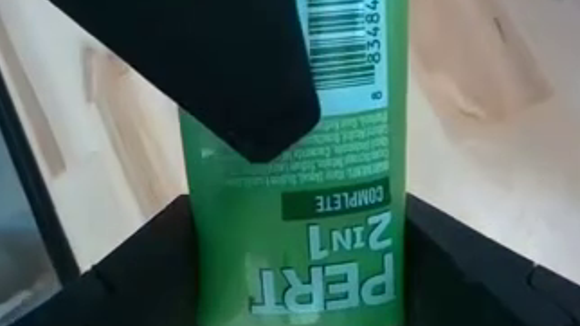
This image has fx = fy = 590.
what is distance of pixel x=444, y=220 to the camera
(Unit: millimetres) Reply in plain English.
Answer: Relative to the camera, pixel x=444, y=220 sits at a depth of 94 millimetres.
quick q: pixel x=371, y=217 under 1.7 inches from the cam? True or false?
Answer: false
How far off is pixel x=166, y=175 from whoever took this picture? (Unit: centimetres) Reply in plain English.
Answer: The distance from the camera to pixel x=166, y=175 is 31.8 centimetres.
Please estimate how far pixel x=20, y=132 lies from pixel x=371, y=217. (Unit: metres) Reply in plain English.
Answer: The distance from pixel x=20, y=132 to pixel x=371, y=217 is 0.336 metres.
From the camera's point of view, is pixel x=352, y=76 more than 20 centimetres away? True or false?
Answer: false
